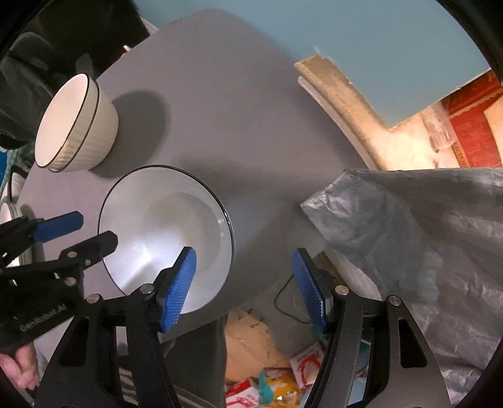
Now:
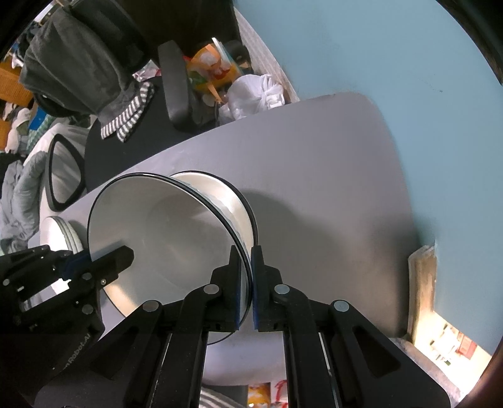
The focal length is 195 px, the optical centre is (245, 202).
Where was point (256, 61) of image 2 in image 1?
hidden
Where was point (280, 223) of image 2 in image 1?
[142, 105]
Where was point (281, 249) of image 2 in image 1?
[145, 123]
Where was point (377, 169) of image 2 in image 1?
[226, 38]
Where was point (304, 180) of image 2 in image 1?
[157, 70]
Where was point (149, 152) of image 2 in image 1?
hidden
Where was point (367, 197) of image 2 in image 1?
[220, 56]
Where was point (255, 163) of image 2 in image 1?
[123, 79]
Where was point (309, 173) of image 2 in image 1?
[161, 64]
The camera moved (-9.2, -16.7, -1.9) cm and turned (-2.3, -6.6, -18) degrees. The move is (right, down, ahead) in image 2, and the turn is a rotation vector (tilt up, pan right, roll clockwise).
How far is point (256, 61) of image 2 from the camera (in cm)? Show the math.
Same point in image 1: hidden, so can't triangulate
Estimated depth ≈ 68.2 cm
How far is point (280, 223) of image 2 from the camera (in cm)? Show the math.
Same point in image 1: (142, 105)
Lens distortion: too large to triangulate
Estimated depth ≈ 20.1 cm
